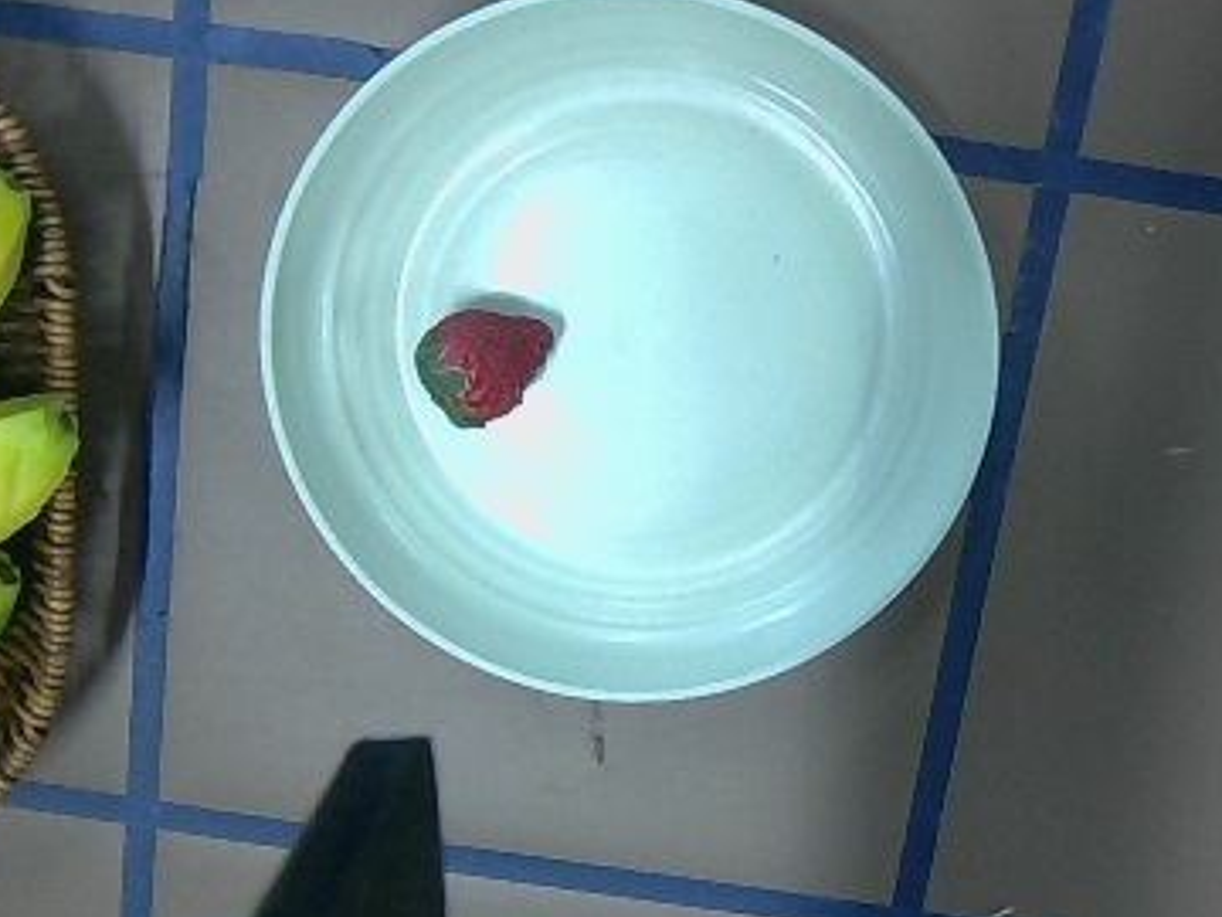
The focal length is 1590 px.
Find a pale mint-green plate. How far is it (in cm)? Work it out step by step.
Pixel: (653, 168)
Endpoints: (263, 341), (996, 341)
Size in pixels = 996 - 263 = 733 px
Actual size ≈ 19.6 cm
Distance from the camera = focal length * actual size / size in pixels = 1590 * 19.6 / 733 = 42.5 cm
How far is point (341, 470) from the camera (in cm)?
44.0
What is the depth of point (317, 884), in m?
0.12
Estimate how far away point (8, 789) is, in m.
0.44
